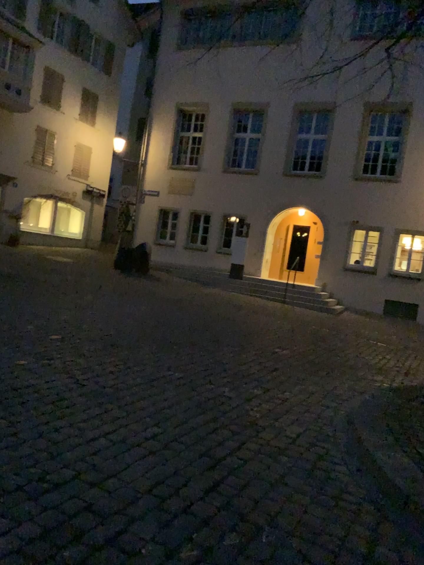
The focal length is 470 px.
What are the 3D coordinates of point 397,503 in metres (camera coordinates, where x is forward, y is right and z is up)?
(2.68, 1.06, -1.30)

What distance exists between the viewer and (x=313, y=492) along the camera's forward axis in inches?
108

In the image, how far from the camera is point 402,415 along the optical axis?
160 inches

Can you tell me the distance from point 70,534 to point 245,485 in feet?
3.45

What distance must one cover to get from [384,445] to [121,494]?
2.02 meters

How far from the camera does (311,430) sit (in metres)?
3.75

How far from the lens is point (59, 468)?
2561mm

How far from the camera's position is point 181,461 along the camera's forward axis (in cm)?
288

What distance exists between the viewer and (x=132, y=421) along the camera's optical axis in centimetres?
336

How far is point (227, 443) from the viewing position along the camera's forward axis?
3266 mm

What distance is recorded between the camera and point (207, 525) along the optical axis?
2.27 metres

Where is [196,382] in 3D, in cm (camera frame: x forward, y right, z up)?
(463, -14, -104)

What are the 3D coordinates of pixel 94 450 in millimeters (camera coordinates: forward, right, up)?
(2826, -700, -1048)

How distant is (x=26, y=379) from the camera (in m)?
3.83
